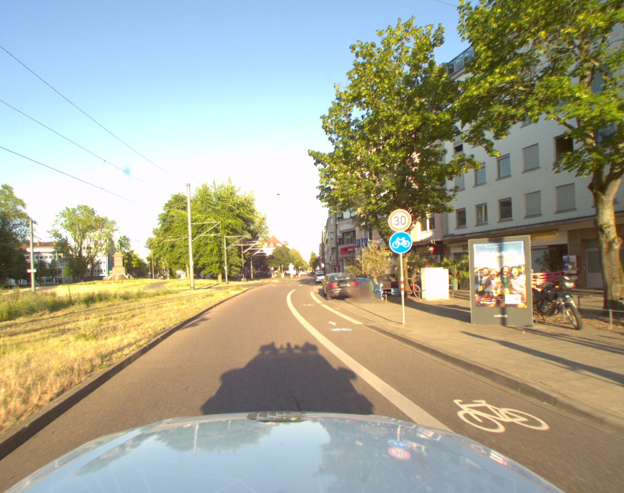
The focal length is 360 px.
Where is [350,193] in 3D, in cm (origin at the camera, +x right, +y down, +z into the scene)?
(189, -269, 1964)

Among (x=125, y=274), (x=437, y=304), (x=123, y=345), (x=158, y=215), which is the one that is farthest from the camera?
(x=125, y=274)

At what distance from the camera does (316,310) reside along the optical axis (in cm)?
1524

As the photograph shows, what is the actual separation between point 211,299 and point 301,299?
17.9 ft

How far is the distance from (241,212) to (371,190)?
38250 mm

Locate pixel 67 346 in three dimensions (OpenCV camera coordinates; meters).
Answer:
(-4.93, 1.97, 6.68)

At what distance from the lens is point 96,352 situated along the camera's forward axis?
5.98 m

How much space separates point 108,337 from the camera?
7.53 metres

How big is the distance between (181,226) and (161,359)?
169ft

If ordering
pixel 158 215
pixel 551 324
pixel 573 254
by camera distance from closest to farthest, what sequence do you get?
pixel 551 324 → pixel 573 254 → pixel 158 215

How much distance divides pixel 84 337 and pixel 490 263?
34.2ft

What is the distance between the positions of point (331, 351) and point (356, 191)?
12528 millimetres

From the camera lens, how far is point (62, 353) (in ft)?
19.7

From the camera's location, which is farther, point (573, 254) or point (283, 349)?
point (573, 254)

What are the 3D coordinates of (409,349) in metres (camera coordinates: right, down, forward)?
(1.92, 2.05, 7.45)

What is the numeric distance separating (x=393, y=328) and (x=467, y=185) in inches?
937

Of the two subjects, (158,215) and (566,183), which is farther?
(158,215)

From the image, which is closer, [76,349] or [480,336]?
[76,349]

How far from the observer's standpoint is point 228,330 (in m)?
9.50

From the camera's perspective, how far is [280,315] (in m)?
13.5

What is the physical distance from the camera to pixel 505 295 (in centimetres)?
1016

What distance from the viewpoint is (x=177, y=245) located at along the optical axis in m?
62.8

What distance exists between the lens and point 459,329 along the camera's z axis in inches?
366
